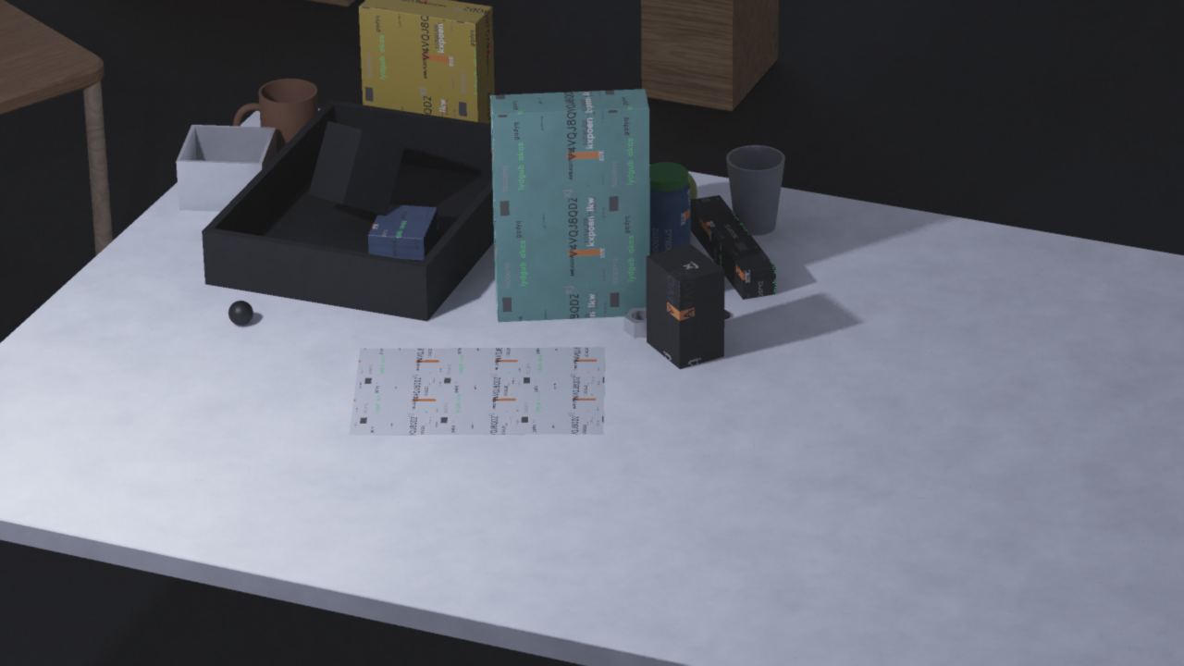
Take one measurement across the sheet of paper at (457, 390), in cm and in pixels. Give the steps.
Physical span ≈ 29.6 cm
Edge pixels: (354, 391), (603, 390)
Span in pixels = √((603 − 354)² + (391 − 390)²) = 249 px
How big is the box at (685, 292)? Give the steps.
Physical span ≈ 14.7 cm
Edge pixels: (685, 245), (685, 367)
Span in pixels = 367 − 245 = 122 px
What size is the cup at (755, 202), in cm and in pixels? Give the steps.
Physical span ≈ 11.6 cm
Edge pixels: (755, 145), (755, 235)
Span in pixels = 235 − 145 = 90 px
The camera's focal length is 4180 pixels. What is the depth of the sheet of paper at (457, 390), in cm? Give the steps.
Depth = focal length × physical span ÷ span in pixels = 4180 × 29.6 ÷ 249 = 496.9 cm
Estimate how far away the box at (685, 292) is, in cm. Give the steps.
Depth = focal length × physical span ÷ span in pixels = 4180 × 14.7 ÷ 122 = 503.7 cm
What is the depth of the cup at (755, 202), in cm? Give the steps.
Depth = focal length × physical span ÷ span in pixels = 4180 × 11.6 ÷ 90 = 538.8 cm
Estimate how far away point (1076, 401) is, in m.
4.93
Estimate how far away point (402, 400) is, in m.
4.95
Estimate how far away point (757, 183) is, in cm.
527.1
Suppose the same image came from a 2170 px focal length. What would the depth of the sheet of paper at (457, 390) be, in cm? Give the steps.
Depth = focal length × physical span ÷ span in pixels = 2170 × 29.6 ÷ 249 = 258.0 cm
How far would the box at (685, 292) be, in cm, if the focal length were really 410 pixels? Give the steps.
Depth = focal length × physical span ÷ span in pixels = 410 × 14.7 ÷ 122 = 49.4 cm
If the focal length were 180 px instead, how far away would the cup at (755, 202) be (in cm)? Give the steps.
Depth = focal length × physical span ÷ span in pixels = 180 × 11.6 ÷ 90 = 23.2 cm
